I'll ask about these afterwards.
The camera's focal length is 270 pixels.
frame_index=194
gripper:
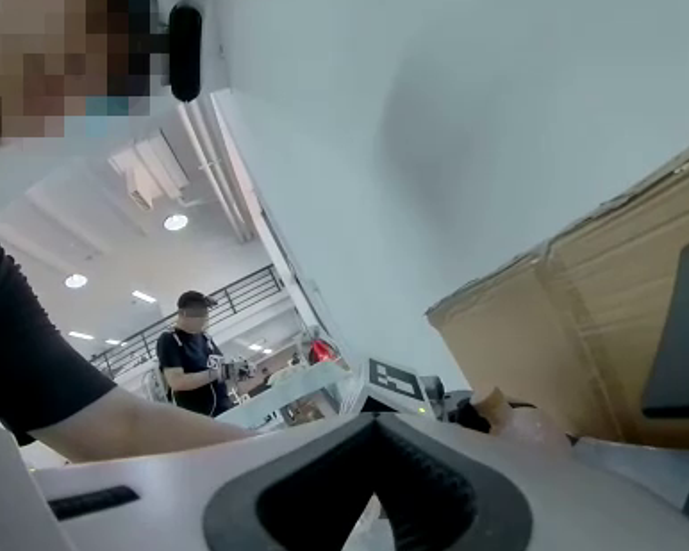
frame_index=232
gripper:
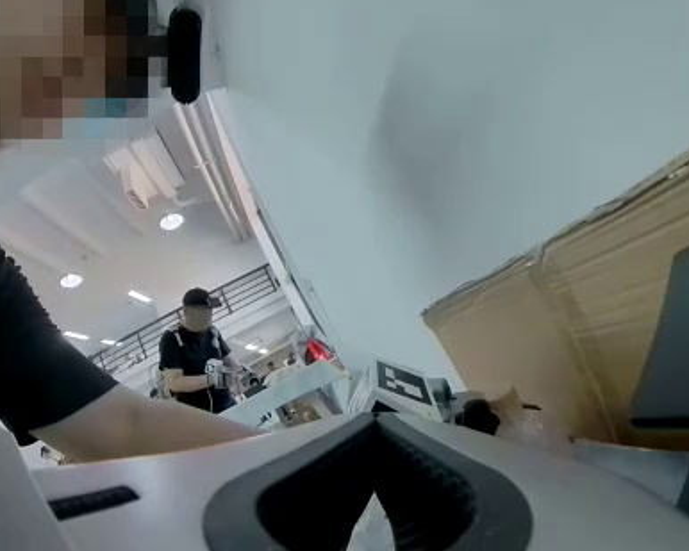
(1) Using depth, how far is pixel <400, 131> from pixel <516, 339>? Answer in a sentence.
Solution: The real-world distance between pixel <400, 131> and pixel <516, 339> is approximately 0.31 meters.
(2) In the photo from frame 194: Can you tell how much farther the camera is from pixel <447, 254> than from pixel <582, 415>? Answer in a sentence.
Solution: The front-to-back separation from pixel <582, 415> back to pixel <447, 254> is 0.17 meters.
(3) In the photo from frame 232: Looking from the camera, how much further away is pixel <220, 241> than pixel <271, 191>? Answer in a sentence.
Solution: With pixel <271, 191> set to zero depth, pixel <220, 241> sits at 4.79 meters.
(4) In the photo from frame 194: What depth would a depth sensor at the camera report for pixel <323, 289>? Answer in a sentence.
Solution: By my estimate, pixel <323, 289> is 1.65 meters from the camera.
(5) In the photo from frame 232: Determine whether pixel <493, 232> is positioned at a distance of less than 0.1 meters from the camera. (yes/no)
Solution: no
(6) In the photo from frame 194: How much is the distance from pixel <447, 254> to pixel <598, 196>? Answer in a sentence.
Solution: Pixel <598, 196> lies at a distance from pixel <447, 254> of about 0.23 meters.
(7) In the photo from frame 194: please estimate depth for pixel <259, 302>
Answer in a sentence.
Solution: Measured from the camera, pixel <259, 302> is 6.26 meters away.
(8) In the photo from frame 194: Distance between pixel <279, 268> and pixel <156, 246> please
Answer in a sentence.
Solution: The distance from pixel <279, 268> to pixel <156, 246> is 2.91 meters.
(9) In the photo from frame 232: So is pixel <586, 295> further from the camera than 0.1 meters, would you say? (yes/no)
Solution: yes
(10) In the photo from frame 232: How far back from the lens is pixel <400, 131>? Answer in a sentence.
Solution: The distance between the lens and pixel <400, 131> is 0.35 meters.
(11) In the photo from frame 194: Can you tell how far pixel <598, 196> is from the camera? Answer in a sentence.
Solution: Pixel <598, 196> has a depth from the camera of 0.15 meters.
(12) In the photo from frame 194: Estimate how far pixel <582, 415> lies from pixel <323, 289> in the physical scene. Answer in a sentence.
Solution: The estimated distance from pixel <582, 415> to pixel <323, 289> is 1.49 meters.
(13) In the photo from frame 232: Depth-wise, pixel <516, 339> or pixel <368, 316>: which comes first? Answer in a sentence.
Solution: Of pixel <516, 339> and pixel <368, 316>, the camera is closer to pixel <516, 339>.
